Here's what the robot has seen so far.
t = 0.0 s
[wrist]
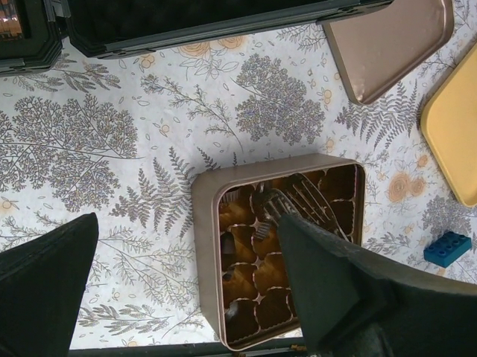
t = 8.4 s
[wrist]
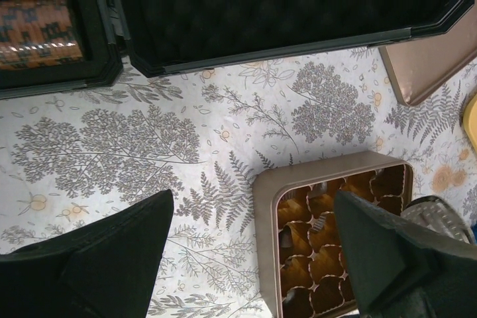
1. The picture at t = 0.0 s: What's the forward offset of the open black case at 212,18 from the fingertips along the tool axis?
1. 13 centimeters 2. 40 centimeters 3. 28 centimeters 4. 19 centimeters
1
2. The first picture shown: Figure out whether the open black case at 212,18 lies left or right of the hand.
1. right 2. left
1
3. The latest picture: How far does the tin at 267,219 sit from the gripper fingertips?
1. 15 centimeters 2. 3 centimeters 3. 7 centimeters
1
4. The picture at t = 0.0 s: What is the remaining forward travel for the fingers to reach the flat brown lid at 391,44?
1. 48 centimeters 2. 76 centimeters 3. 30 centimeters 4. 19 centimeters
3
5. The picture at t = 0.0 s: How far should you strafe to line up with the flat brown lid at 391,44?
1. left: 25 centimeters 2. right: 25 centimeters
2
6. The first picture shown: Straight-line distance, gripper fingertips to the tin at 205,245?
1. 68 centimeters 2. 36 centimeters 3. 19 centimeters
3
